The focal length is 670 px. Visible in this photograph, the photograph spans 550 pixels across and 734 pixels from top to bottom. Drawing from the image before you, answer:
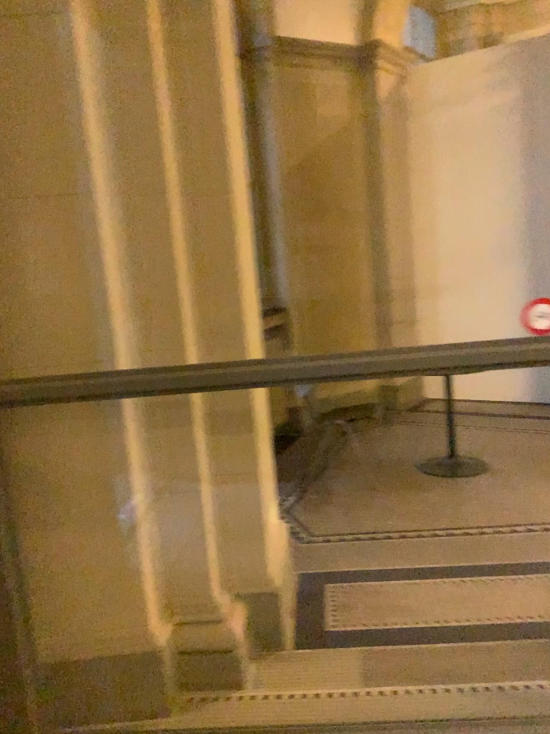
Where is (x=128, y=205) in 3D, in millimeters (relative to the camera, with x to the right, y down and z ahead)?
(-479, -528, 2191)

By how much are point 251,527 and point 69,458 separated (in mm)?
835

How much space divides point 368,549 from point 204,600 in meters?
1.07

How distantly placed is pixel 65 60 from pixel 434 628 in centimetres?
233

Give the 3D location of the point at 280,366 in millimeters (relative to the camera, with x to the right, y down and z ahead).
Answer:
(14, -1, 1839)

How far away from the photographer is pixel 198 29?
2.28 meters

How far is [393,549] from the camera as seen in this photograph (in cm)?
323

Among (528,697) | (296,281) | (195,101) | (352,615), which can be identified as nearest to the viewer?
(296,281)

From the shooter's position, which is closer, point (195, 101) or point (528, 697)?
point (528, 697)

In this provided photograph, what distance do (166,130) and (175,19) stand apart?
40 centimetres

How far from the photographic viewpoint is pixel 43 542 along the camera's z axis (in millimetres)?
2155

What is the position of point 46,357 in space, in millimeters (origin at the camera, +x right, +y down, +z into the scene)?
(-702, -30, 2061)

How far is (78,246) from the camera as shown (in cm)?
202

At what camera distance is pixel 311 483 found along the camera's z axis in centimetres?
420

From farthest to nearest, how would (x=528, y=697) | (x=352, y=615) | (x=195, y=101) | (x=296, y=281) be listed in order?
(x=352, y=615) > (x=195, y=101) > (x=528, y=697) > (x=296, y=281)

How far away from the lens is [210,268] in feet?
7.83

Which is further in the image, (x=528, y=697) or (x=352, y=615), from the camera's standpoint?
(x=352, y=615)

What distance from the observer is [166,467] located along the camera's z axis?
2.32 m

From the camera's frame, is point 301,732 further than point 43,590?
No

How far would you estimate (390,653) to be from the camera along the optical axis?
2.43 m

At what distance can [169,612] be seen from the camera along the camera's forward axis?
237 centimetres

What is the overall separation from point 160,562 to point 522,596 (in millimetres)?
1465

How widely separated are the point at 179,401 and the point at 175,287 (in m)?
0.39
